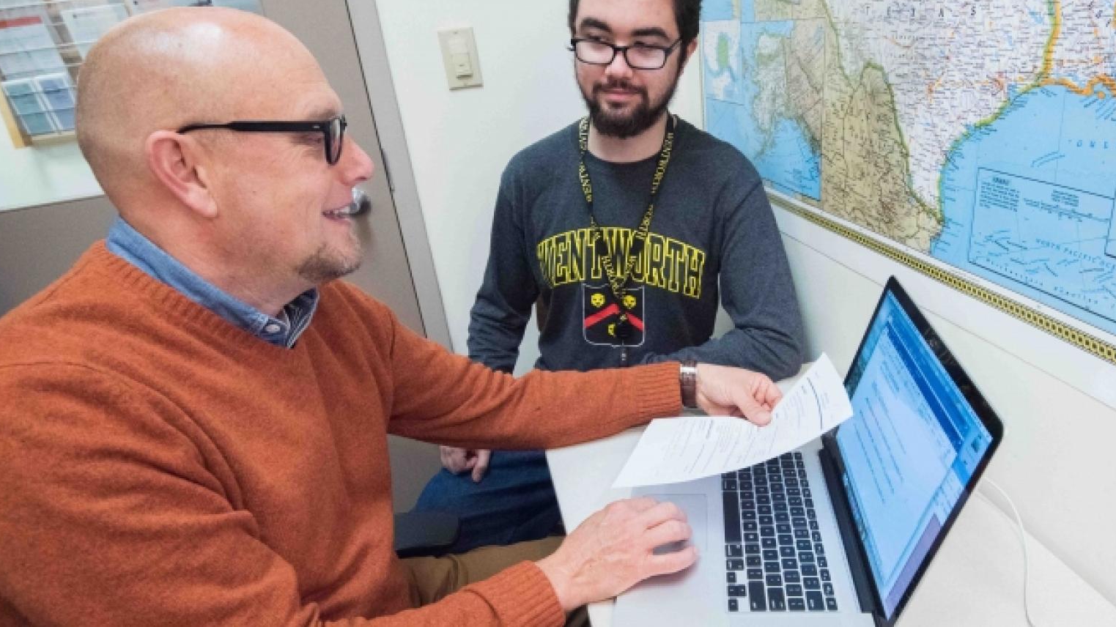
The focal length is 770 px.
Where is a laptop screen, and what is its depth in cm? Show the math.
Pixel: (903, 446)
Edge pixels: (895, 612), (898, 286)
Apparent size = sqrt((898 - 895)**2 + (612 - 286)**2) = 326 px
Physical size ~ 26.8 cm
Distance from the camera = focal length * physical size / apparent size = 770 * 26.8 / 326 = 63.3 cm
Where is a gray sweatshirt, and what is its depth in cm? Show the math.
Pixel: (668, 272)
Edge pixels: (489, 254), (791, 275)
Apparent size = sqrt((791 - 489)**2 + (275 - 254)**2) = 303 px
Physical size ~ 45.2 cm
Distance from the camera = focal length * physical size / apparent size = 770 * 45.2 / 303 = 114.9 cm
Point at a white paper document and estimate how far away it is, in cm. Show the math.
Pixel: (738, 435)
Edge pixels: (612, 484), (850, 398)
Apparent size = sqrt((850 - 612)**2 + (484 - 398)**2) = 253 px
Physical size ~ 26.2 cm
Distance from the camera = focal length * physical size / apparent size = 770 * 26.2 / 253 = 79.7 cm
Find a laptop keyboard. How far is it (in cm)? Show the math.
Pixel: (774, 540)
Edge pixels: (760, 463), (787, 610)
Apparent size = sqrt((787 - 760)**2 + (610 - 463)**2) = 149 px
Physical size ~ 14.0 cm
Distance from the camera = focal length * physical size / apparent size = 770 * 14.0 / 149 = 72.3 cm
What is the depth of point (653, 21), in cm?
103.4
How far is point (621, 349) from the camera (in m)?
1.170
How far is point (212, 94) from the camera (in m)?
0.618
